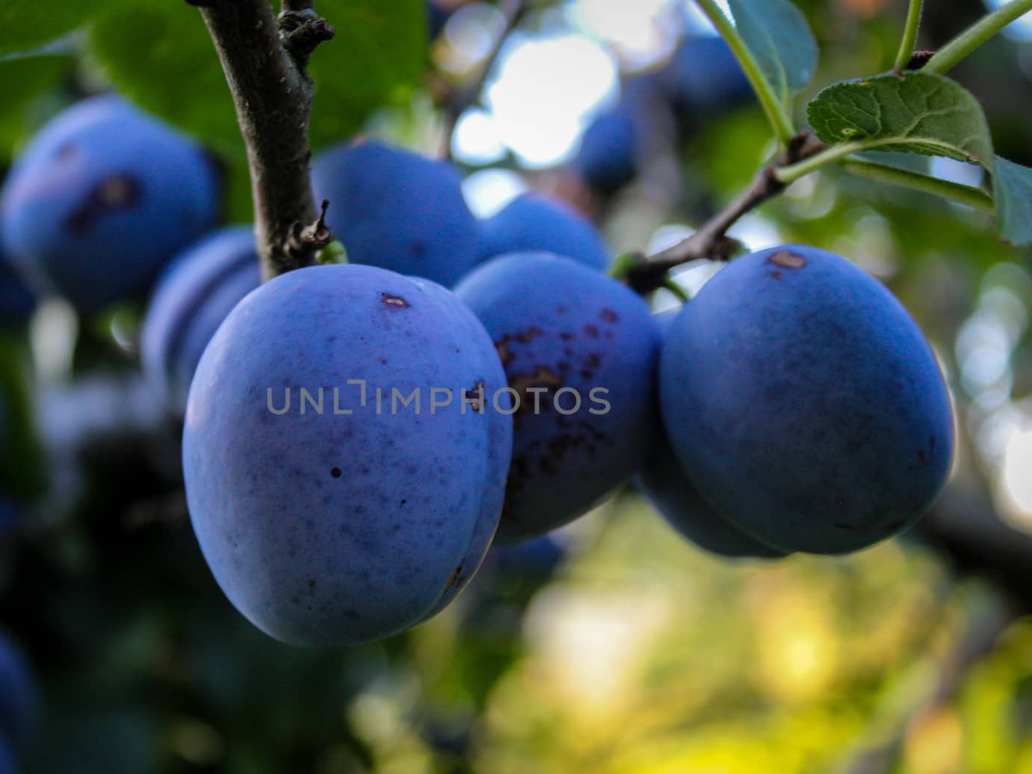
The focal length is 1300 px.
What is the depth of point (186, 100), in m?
0.207
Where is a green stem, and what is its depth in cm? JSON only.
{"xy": [922, 182], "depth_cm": 16.9}
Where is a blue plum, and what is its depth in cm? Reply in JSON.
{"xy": [344, 461], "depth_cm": 14.5}
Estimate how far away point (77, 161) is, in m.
0.259
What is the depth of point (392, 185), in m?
0.194
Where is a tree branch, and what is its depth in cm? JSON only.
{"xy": [719, 223], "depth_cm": 18.4}
